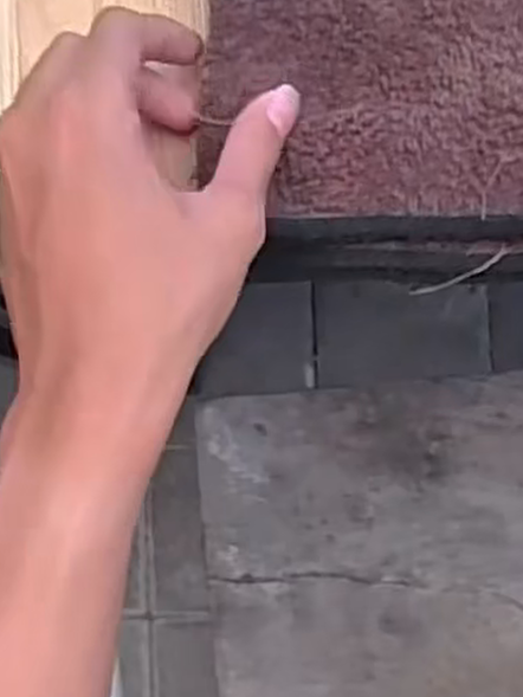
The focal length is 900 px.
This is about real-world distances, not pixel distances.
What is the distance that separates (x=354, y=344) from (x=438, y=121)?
0.809 meters

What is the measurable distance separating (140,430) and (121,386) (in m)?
0.013

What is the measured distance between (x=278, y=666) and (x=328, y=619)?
46 millimetres

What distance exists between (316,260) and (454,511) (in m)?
0.304

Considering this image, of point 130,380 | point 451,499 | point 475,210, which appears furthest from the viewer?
point 451,499

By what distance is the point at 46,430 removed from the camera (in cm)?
26.1

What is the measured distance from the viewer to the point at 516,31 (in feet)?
1.056

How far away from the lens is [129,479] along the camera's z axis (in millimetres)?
260

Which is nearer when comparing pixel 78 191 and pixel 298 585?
pixel 78 191

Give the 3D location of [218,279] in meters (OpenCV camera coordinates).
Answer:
(-0.012, -0.020, 0.280)

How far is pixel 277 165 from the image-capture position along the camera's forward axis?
329mm

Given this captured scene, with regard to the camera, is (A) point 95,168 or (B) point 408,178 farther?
(B) point 408,178

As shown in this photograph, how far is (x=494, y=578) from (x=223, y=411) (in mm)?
212

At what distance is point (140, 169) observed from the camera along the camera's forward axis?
0.279 m

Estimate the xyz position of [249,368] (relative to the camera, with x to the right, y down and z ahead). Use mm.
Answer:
(-13, 28, 1110)

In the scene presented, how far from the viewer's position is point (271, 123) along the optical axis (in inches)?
12.82

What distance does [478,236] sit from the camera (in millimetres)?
315

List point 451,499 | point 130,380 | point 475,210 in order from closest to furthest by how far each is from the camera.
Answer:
1. point 130,380
2. point 475,210
3. point 451,499

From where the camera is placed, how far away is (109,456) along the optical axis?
257 mm

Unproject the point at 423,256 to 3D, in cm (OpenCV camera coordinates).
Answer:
(5.9, -3.3, 32.6)

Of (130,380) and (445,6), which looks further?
(445,6)

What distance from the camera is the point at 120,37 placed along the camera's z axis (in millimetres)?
303
